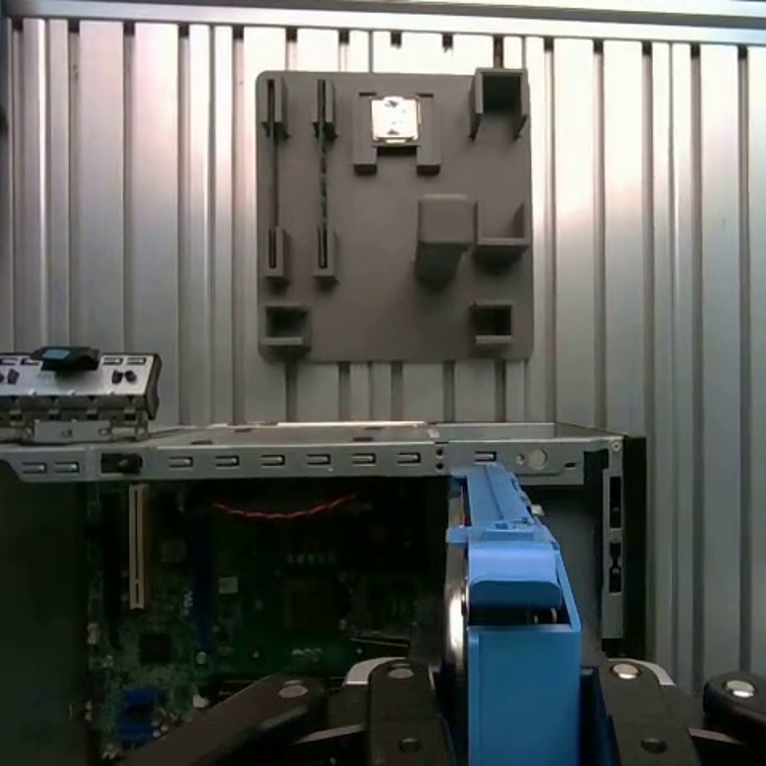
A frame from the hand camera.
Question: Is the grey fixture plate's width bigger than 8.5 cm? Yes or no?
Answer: Yes

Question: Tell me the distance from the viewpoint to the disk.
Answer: 11.5 cm

